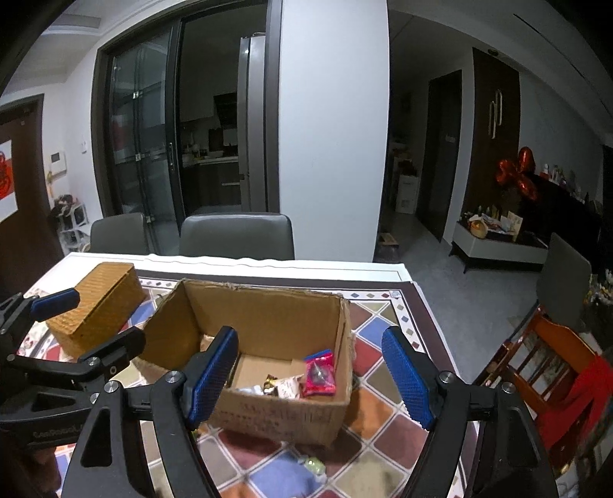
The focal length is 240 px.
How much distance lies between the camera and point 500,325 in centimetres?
132.1

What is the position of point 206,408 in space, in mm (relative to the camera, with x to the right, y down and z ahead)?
(-38, 53, 69)

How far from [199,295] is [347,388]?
0.775 feet

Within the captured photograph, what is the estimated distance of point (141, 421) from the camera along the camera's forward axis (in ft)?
0.750

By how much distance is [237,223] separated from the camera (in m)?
0.674

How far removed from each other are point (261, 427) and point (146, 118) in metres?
1.885

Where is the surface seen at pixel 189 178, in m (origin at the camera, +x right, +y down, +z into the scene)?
(-1.780, -1.262, 3.015)

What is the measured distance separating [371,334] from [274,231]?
399mm

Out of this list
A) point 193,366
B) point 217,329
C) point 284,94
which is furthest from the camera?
point 284,94

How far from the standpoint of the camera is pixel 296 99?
1.023m

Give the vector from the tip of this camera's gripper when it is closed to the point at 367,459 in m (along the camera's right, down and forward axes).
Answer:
(0.073, 0.215, 0.090)

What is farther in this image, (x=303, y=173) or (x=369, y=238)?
(x=369, y=238)

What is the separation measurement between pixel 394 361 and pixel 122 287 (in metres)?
0.544

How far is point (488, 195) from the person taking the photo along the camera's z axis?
5.984ft

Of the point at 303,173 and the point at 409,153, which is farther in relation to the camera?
the point at 409,153

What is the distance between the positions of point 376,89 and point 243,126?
865mm

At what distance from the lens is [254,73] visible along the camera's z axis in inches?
42.03

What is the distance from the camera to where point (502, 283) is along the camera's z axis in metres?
1.776

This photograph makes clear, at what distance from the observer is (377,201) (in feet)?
4.276

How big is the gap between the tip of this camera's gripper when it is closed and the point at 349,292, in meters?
0.416

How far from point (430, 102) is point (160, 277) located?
3.414 meters

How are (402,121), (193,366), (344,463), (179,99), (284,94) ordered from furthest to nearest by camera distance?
(402,121) → (179,99) → (284,94) → (344,463) → (193,366)

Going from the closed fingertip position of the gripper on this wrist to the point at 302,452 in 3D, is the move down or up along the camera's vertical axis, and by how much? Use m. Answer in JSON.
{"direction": "down", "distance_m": 0.206}

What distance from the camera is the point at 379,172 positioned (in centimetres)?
121.6

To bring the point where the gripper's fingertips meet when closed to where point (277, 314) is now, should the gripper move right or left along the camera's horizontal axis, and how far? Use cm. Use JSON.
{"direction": "left", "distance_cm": 4.4}

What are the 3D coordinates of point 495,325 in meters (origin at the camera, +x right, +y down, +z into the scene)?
(1.389, 0.464, 1.331)
